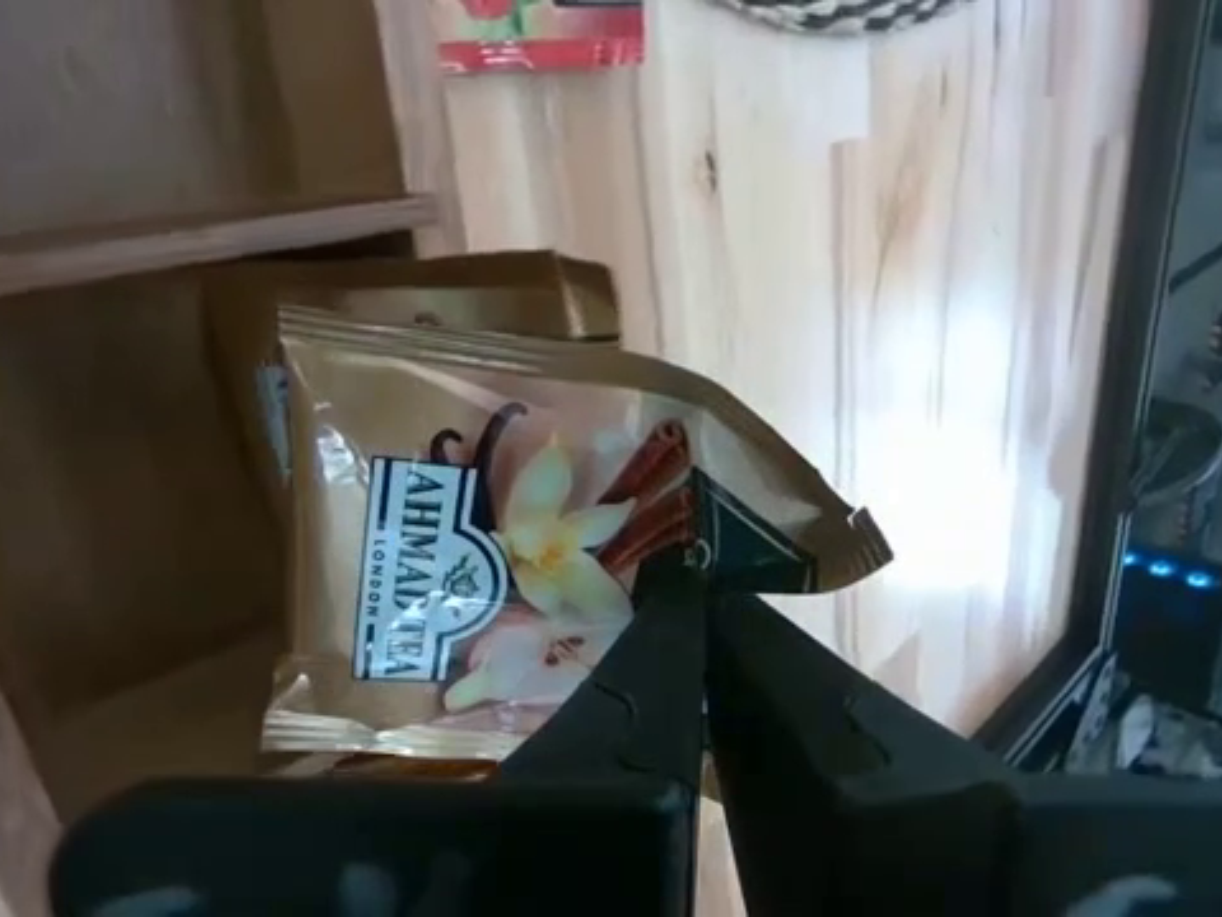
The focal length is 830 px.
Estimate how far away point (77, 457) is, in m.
0.132
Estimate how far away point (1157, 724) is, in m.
3.654
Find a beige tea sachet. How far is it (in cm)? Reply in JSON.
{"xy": [482, 551], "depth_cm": 10.7}
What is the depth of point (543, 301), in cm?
9.9
